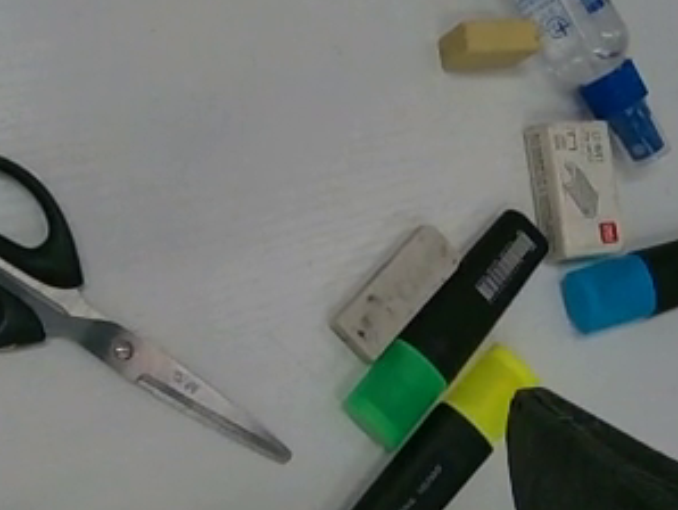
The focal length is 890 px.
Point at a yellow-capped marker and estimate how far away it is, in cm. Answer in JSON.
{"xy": [460, 433], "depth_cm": 32.4}
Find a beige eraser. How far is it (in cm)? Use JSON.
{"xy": [481, 46], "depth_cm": 33.3}
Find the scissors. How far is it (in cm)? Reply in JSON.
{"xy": [30, 288], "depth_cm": 29.4}
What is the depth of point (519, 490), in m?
0.141
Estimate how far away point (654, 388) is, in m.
0.367
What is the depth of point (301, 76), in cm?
33.3
